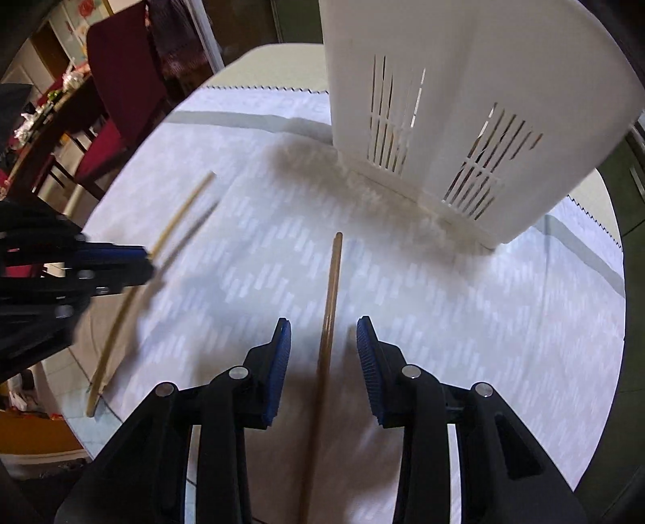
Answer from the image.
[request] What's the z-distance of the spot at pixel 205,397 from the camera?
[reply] 63 mm
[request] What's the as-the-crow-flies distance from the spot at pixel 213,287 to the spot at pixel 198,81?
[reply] 1323 mm
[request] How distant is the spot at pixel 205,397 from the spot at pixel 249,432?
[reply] 80 mm
